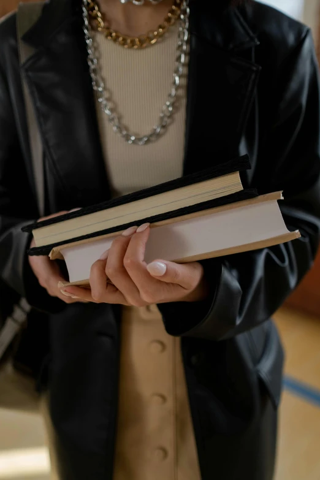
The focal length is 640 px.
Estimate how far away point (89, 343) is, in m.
0.747
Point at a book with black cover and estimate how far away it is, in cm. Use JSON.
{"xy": [146, 206], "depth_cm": 53.9}
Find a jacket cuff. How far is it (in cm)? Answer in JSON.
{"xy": [26, 272], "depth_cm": 71.0}
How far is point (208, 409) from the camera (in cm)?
72.8
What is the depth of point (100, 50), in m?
0.730
